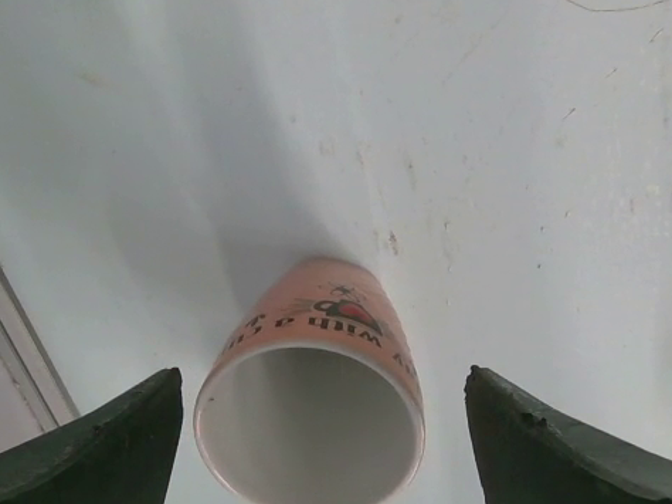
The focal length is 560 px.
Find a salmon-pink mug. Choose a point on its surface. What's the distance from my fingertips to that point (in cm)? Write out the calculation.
Where the fingertips would meet: at (324, 381), depth ~ 14.9 cm
Salmon-pink mug: at (308, 413), depth ~ 20.1 cm
Forward = object depth - fingertip depth = 20.1 - 14.9 = 5.2 cm
Right of the fingertips ~ -0.6 cm
Down from the fingertips ~ 1.8 cm
Distance = sqrt(forward**2 + right**2 + down**2) = sqrt(5.2**2 + (-0.6)**2 + 1.8**2) = 5.5 cm
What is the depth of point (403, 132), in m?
0.206
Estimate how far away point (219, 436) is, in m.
0.171
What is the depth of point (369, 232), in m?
0.224
